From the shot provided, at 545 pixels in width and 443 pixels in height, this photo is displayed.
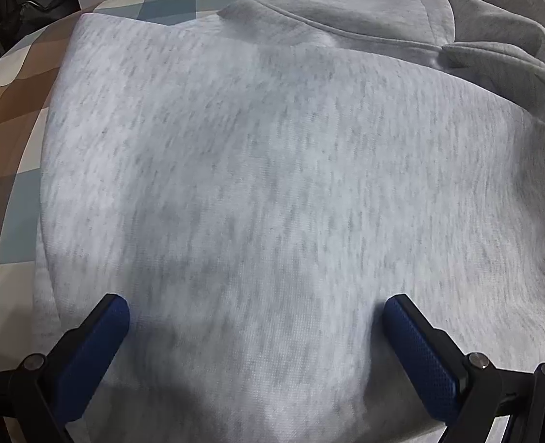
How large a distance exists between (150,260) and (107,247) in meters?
0.020

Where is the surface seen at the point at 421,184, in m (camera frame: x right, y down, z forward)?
(0.070, -0.017, 0.125)

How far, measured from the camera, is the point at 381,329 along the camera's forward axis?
4.01 inches

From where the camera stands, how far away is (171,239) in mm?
103

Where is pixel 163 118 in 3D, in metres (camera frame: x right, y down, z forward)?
(-0.049, -0.047, 0.121)

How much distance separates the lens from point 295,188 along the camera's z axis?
110mm

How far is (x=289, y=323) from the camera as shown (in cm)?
9.5

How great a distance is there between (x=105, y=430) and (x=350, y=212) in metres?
0.129

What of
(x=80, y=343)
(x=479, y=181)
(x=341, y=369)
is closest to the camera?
(x=80, y=343)

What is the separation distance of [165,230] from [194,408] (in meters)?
0.065

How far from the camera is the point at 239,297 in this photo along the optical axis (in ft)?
0.315

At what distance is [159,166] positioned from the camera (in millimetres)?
113

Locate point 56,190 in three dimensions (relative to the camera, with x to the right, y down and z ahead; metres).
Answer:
(-0.090, -0.012, 0.099)

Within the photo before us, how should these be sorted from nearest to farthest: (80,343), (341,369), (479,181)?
1. (80,343)
2. (341,369)
3. (479,181)

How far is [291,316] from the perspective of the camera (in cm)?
9.6

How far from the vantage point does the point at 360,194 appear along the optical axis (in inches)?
4.60

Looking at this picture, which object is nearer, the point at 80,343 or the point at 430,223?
the point at 80,343

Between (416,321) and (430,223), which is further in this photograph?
(430,223)

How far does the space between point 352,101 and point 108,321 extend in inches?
5.31

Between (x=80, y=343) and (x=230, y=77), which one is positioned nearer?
(x=80, y=343)

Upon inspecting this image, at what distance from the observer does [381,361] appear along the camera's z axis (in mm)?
96

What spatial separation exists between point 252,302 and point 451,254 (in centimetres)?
9.3

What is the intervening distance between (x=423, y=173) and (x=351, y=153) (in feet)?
0.128
